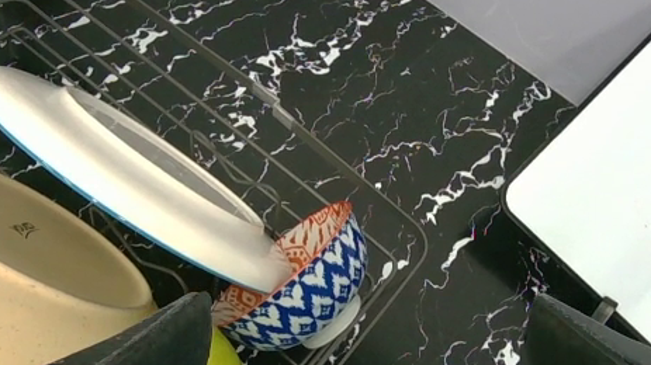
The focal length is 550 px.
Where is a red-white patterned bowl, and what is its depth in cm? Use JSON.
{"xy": [325, 249], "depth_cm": 30.4}
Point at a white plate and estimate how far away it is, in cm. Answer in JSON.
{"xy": [108, 157], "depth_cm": 24.7}
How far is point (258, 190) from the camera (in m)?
0.474
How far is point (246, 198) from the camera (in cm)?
46.7
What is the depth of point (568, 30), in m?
0.612
